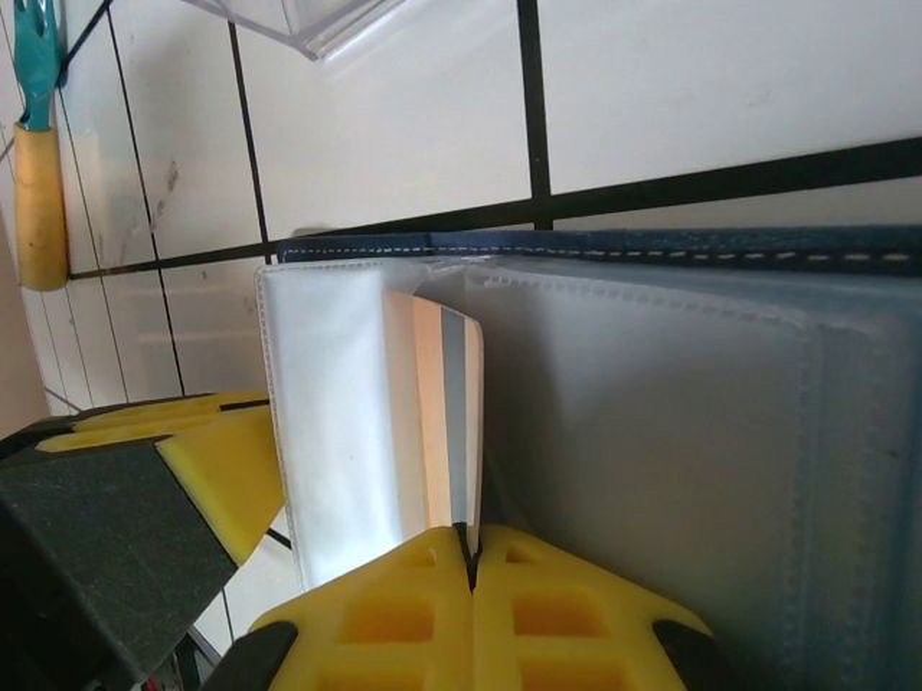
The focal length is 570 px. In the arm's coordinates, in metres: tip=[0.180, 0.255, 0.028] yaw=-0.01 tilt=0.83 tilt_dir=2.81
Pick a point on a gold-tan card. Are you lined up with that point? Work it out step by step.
Gold-tan card: at (440, 419)
Going straight down, the gripper lands at: (519, 534)
Offset right in the picture: about -0.019 m
Offset up in the picture: about 0.017 m
Picture right, in the arm's axes = (cos(yaw), sin(yaw)) = (cos(-0.01), sin(-0.01)) = (1.000, -0.010)
Picture up, in the arm's axes = (-sin(yaw), cos(yaw)) = (0.010, 1.000)
Move = offset right * picture right + offset up * picture up = -0.019 * (1.000, -0.010) + 0.017 * (0.010, 1.000) = (-0.019, 0.017) m
New position = tip + move = (0.180, 0.255) + (-0.019, 0.017) = (0.161, 0.272) m
Distance to move = sqrt((-0.019)^2 + 0.017^2) = 0.025 m
Lined up (within 0.02 m)? 0.025 >= 0.02, so no
